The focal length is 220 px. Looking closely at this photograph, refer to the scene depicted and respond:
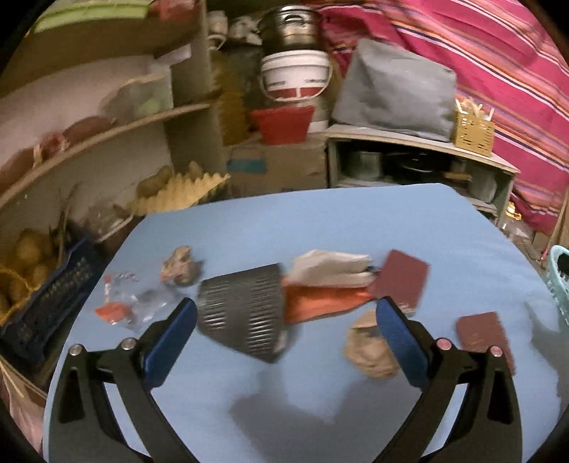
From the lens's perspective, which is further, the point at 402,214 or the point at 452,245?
the point at 402,214

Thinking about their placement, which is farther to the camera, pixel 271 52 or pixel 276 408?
pixel 271 52

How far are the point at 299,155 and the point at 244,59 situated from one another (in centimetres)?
66.3

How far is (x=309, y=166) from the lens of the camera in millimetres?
639

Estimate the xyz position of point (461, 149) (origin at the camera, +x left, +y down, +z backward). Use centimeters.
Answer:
(-61.7, -29.5, -53.4)

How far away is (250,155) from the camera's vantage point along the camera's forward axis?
701mm

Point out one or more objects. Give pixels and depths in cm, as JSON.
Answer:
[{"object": "crumpled brown paper ball", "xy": [370, 351], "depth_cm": 14.1}, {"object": "dark slotted container", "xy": [242, 313], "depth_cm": 16.9}, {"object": "blue-clothed table", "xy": [320, 228], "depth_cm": 32.5}, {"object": "white bucket", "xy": [295, 75], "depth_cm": 71.7}, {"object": "grey bag", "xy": [395, 71], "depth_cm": 54.0}]

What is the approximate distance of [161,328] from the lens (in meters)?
0.07

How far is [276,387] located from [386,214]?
30.5 cm

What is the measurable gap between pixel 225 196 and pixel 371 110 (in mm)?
664

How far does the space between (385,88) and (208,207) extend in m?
0.72

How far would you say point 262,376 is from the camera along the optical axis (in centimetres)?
15.9

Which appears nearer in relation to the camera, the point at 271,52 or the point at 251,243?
the point at 251,243

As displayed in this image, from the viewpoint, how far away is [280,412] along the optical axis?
0.13m

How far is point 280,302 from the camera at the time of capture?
17.3 centimetres

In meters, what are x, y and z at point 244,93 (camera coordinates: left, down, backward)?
(0.191, -0.667, -0.875)

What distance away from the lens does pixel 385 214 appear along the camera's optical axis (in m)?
0.34

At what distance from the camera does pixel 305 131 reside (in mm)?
713
